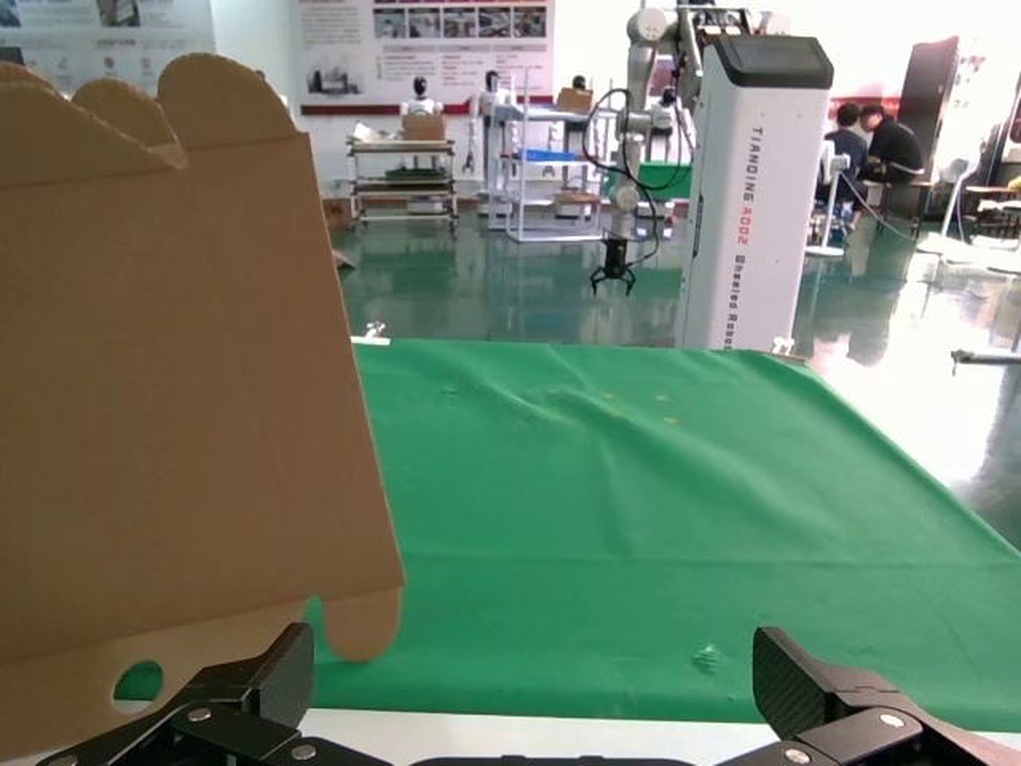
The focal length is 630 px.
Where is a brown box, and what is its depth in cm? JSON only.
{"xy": [420, 126], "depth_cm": 515.5}
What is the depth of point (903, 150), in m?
5.351
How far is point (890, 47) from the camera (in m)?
5.277
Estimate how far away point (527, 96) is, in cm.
522.5
